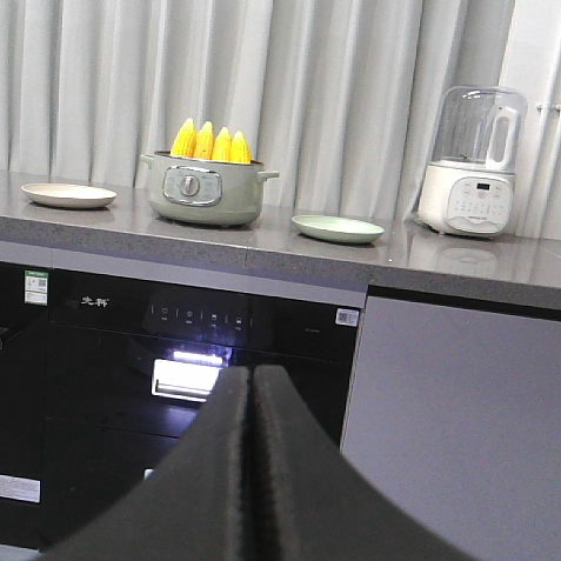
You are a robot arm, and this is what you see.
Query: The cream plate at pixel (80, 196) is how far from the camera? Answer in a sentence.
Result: In this image, the depth of the cream plate at pixel (80, 196) is roughly 1.205 meters.
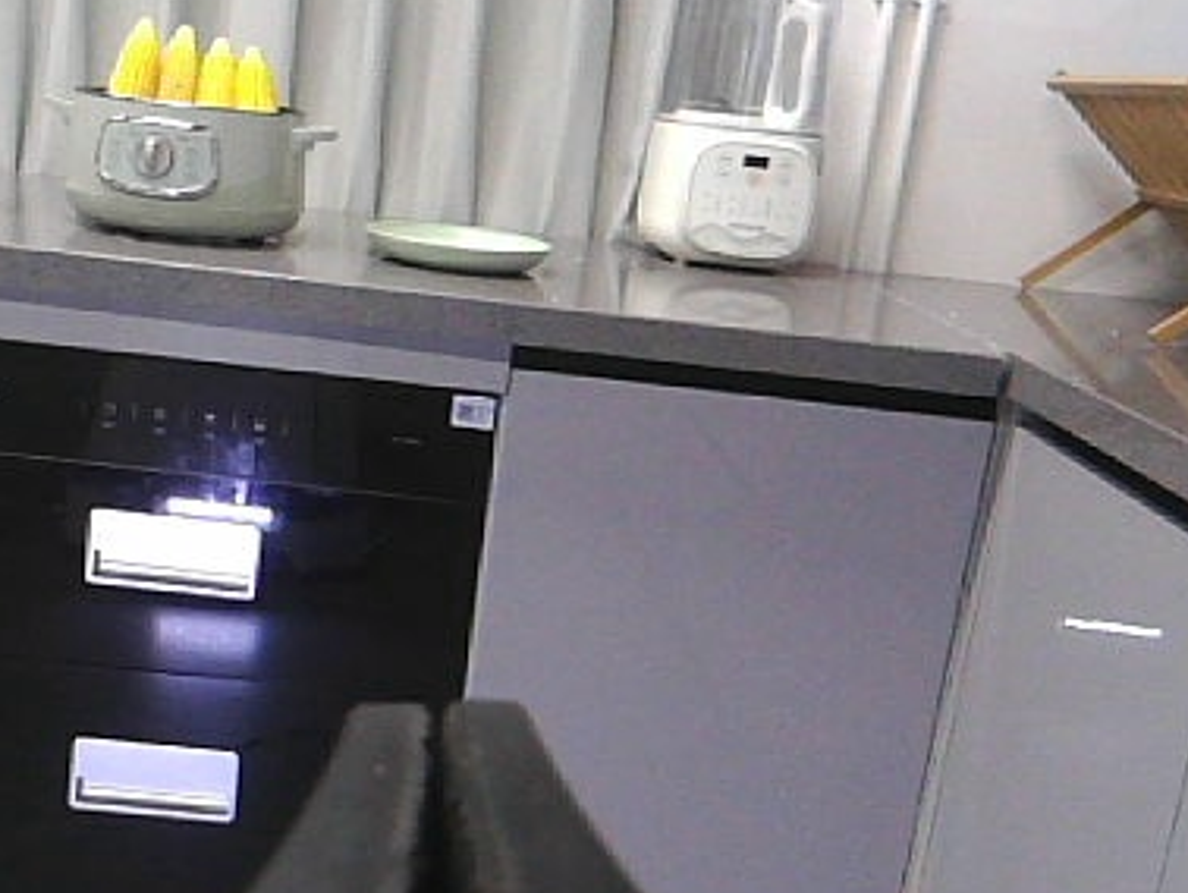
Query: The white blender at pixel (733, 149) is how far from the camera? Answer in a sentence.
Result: In this image, the depth of the white blender at pixel (733, 149) is roughly 1.818 meters.
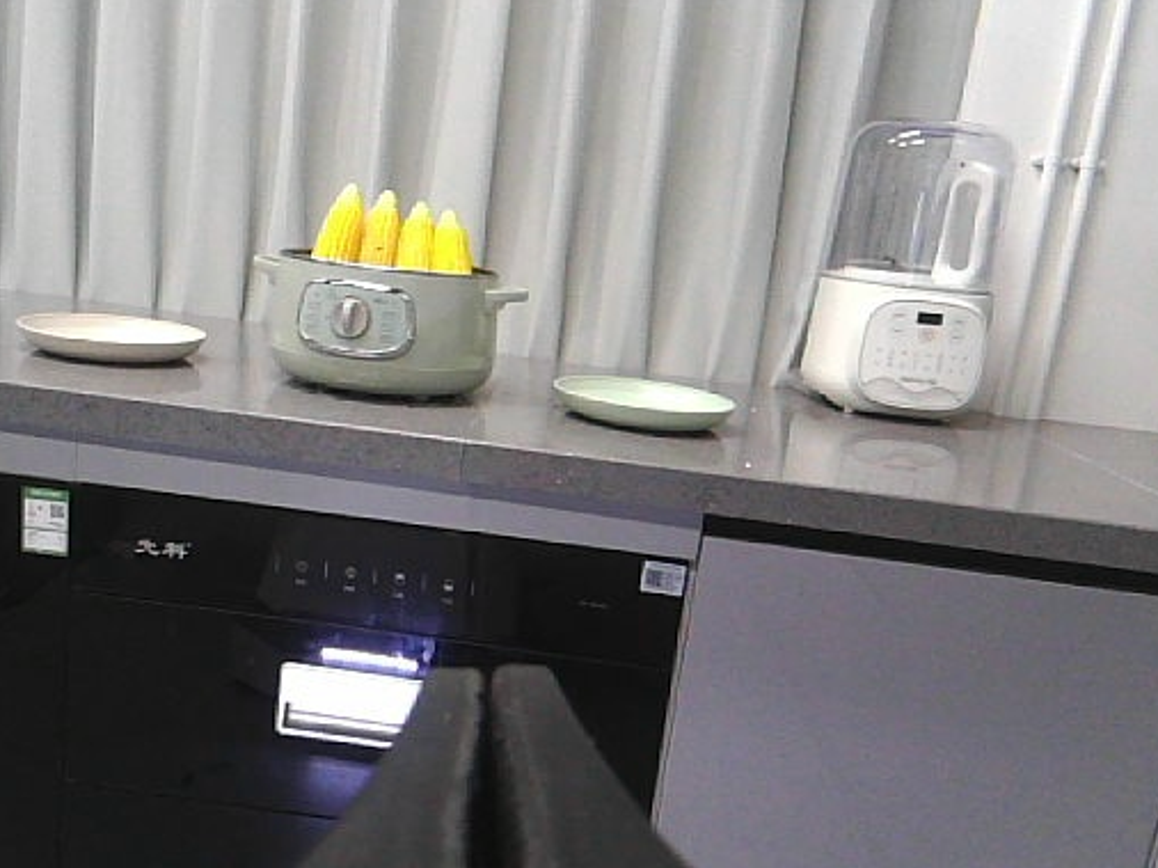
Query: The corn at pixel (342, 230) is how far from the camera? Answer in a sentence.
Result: In this image, the depth of the corn at pixel (342, 230) is roughly 1.260 meters.
